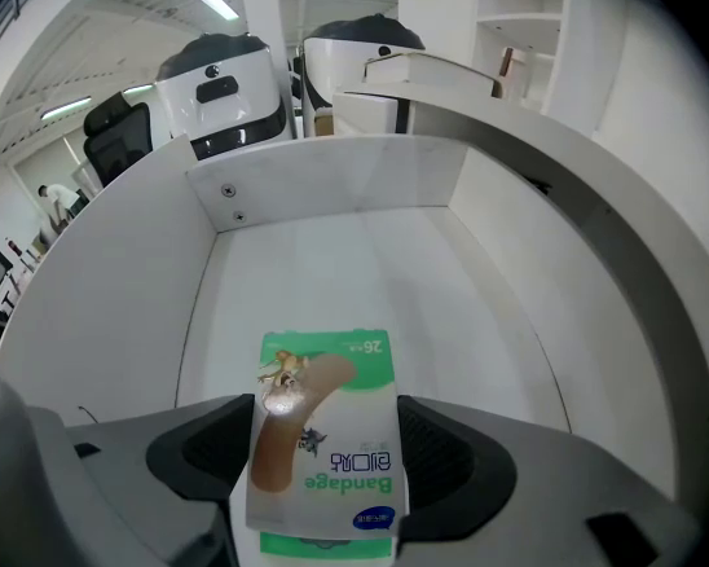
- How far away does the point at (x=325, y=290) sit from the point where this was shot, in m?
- It's roughly 0.155 m from the lens.
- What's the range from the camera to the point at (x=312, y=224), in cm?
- That's 19.9 cm.
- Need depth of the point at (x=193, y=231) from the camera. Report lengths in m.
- Maybe 0.149 m.
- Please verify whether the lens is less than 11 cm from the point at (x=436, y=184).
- no
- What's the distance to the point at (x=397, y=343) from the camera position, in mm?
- Its depth is about 133 mm.
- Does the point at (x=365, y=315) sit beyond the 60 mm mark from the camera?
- yes
